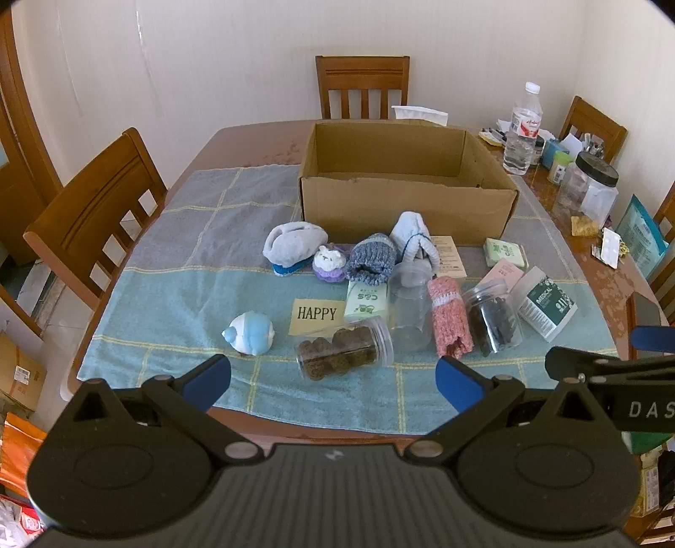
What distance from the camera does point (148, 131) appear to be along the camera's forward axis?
1247 mm

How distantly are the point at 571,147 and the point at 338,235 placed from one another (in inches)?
52.99

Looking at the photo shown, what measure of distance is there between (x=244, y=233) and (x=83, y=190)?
37.6 centimetres

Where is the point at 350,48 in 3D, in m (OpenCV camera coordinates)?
(0.069, -0.948, 1.012)

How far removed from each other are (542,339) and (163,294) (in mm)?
501

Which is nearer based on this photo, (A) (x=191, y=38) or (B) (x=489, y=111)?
(A) (x=191, y=38)

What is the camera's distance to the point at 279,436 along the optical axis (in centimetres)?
26.8

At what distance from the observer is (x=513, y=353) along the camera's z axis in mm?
314

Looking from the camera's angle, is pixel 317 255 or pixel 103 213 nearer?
pixel 317 255

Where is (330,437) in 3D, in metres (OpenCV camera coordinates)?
(-0.003, 0.144, 0.268)

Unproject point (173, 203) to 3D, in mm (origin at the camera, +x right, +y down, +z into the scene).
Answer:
(-308, -152, 536)

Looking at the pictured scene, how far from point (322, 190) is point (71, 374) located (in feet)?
1.380

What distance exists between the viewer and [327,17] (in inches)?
35.77

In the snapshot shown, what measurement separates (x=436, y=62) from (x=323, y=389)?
52.78 inches

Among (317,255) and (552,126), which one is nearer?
(317,255)

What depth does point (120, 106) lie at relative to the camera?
3.647 ft

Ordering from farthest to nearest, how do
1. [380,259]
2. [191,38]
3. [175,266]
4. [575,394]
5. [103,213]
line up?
[191,38]
[103,213]
[175,266]
[380,259]
[575,394]

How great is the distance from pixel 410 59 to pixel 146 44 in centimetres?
116.7

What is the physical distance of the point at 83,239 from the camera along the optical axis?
1.472 feet

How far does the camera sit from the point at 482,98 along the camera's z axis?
3.704ft

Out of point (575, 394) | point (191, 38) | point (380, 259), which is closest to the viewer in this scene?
point (575, 394)

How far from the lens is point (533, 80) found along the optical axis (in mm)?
1005

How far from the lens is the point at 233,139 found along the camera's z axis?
739 millimetres
